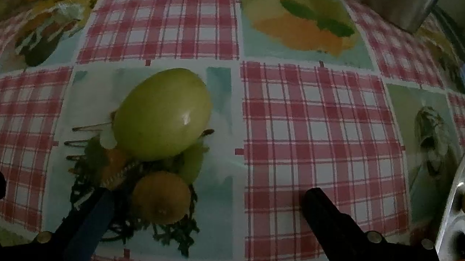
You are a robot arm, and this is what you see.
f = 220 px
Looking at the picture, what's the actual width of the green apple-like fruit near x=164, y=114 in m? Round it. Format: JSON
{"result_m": 0.05}
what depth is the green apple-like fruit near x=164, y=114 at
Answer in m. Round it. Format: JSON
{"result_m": 0.09}
